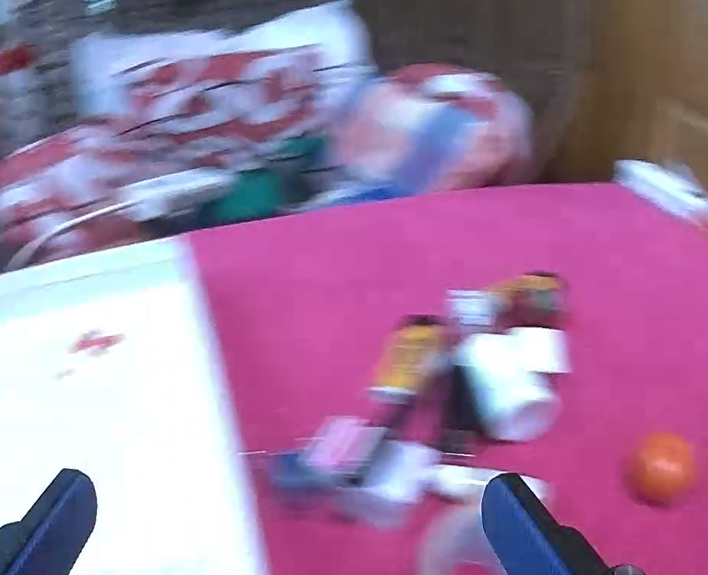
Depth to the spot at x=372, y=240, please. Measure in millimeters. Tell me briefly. 431 millimetres, roughly.
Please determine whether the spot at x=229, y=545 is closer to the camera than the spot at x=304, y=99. yes
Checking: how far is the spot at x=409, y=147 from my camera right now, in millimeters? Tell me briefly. Depth: 582 millimetres.
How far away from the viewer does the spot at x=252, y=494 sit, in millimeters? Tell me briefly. 207 millimetres.
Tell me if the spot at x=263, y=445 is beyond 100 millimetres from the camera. yes
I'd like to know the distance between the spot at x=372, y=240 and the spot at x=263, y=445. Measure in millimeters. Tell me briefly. Estimated: 243 millimetres.
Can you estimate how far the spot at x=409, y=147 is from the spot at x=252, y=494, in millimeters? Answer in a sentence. I'd say 485 millimetres.
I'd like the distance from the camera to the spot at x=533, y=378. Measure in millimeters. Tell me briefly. 250 millimetres.
